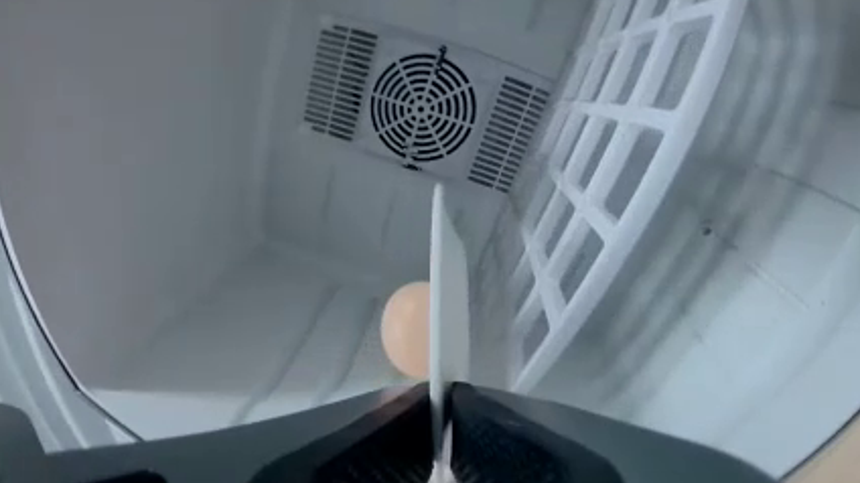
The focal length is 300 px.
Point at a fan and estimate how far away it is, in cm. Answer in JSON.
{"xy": [420, 100], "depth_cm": 21.2}
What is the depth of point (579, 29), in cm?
18.7
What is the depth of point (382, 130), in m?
0.228
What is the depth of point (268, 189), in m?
0.262
